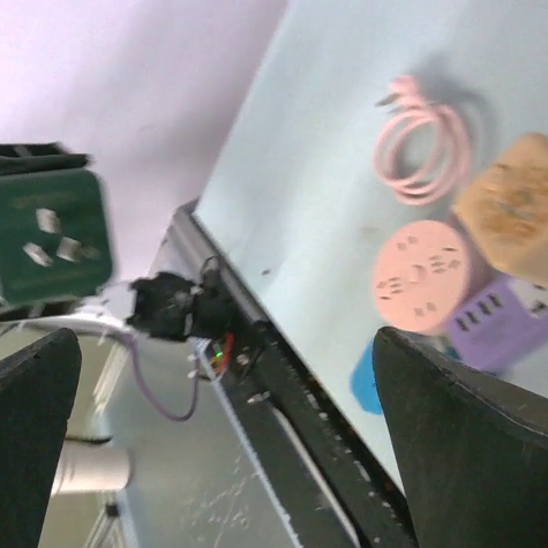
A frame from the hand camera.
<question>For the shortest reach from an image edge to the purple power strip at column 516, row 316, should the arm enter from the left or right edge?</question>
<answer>right</answer>
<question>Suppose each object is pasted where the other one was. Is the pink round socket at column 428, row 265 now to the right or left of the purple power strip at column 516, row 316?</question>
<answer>right</answer>
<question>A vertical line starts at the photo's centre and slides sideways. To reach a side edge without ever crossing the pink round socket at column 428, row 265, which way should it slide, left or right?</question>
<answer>left</answer>
